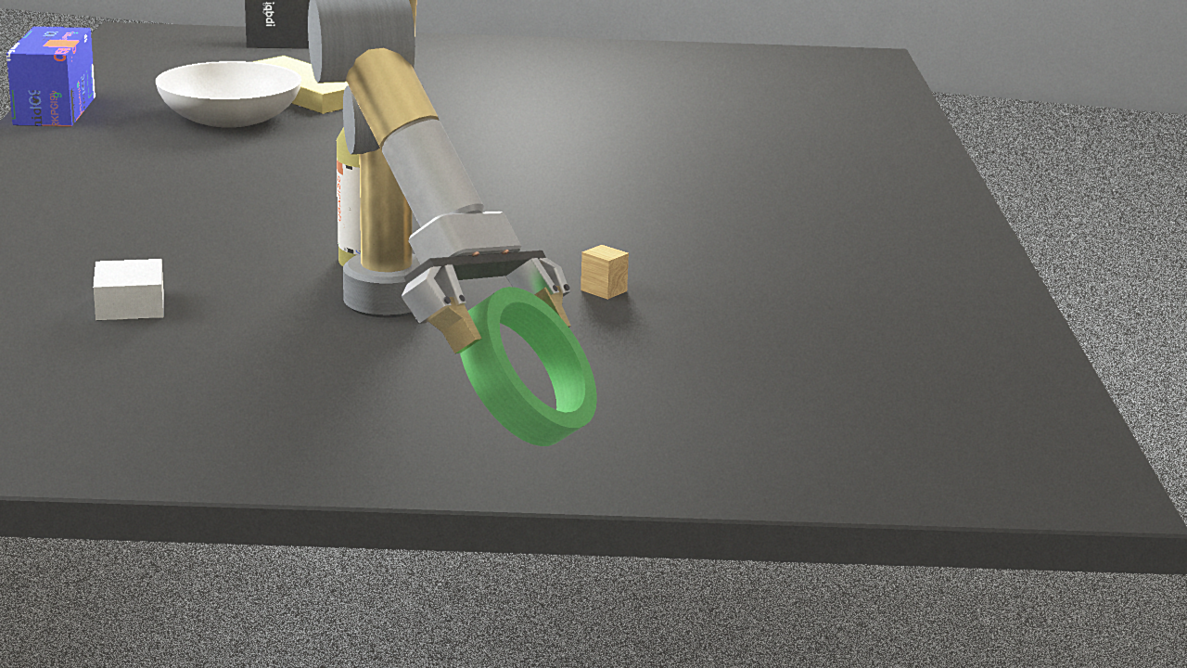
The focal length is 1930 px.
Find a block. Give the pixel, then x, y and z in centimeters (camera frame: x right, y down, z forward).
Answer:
(604,271), at (0.9, -5.2, 160.2)

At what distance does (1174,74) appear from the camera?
5038 mm

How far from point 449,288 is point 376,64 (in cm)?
15.9

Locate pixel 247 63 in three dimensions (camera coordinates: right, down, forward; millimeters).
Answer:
(-380, -296, 2114)

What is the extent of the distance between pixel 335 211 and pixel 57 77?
40.3cm

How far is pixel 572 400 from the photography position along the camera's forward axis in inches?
46.79

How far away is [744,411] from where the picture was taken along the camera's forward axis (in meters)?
1.409

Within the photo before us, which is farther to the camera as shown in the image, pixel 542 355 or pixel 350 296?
pixel 350 296

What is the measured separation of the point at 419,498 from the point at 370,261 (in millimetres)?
338

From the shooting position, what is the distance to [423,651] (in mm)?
2509

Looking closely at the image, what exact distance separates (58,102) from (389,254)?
2.066 ft

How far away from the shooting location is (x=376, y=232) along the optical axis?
60.60 inches

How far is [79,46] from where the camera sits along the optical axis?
6.699ft

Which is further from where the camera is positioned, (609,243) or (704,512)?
(609,243)

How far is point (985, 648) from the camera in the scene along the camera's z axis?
256.1 centimetres

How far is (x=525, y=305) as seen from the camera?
46.65 inches

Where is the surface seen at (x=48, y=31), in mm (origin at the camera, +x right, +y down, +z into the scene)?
(-586, -326, 2074)

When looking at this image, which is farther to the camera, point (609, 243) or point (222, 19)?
point (222, 19)
